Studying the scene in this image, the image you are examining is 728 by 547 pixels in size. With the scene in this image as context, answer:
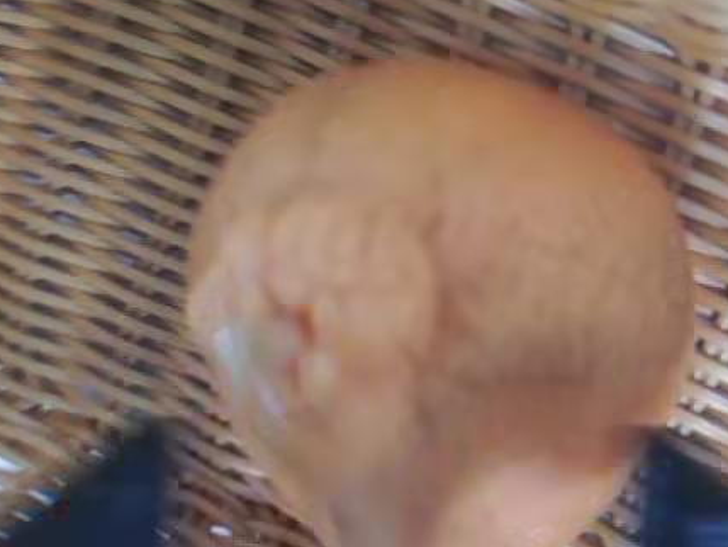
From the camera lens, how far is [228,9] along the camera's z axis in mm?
166

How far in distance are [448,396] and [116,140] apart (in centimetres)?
9.7

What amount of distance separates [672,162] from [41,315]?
132 mm

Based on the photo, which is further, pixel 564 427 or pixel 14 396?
pixel 14 396

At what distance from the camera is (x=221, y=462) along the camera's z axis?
18.6 centimetres

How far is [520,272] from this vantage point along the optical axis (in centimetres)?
11.7

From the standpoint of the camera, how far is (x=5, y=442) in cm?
19.1

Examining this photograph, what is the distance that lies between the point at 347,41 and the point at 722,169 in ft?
0.233

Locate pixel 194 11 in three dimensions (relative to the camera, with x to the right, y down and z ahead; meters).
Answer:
(-0.032, -0.050, 0.167)

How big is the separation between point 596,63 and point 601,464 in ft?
0.228

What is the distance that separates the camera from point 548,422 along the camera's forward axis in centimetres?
11.5

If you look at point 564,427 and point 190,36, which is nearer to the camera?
point 564,427

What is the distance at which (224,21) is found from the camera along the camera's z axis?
0.166 meters

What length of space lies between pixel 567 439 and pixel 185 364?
93 millimetres

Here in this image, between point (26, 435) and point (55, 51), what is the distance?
81mm

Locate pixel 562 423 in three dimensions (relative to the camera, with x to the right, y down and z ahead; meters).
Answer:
(0.027, 0.020, 0.115)

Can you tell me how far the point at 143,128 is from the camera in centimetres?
17.5

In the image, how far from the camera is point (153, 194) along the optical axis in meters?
0.178

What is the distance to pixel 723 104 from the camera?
0.144 metres

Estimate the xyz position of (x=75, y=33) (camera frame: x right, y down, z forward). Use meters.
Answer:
(-0.057, -0.047, 0.174)
